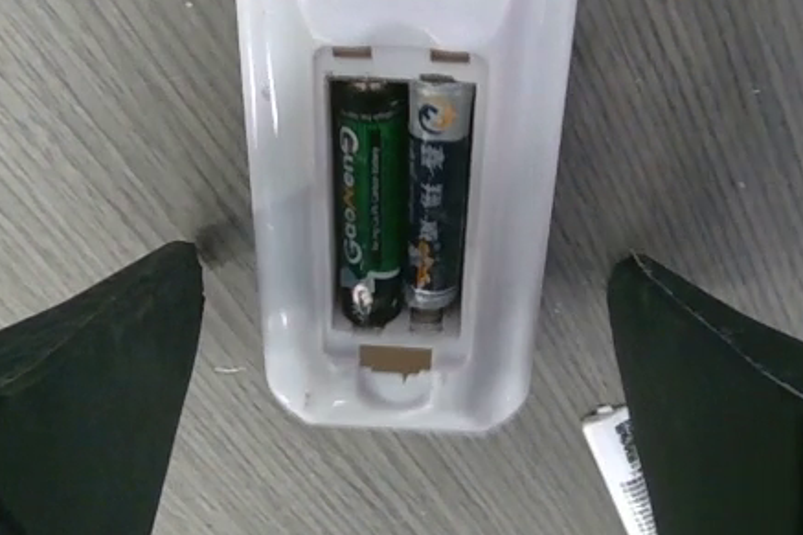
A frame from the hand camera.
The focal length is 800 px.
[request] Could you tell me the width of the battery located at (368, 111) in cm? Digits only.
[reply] 1.1
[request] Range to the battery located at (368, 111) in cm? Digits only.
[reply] 11.5
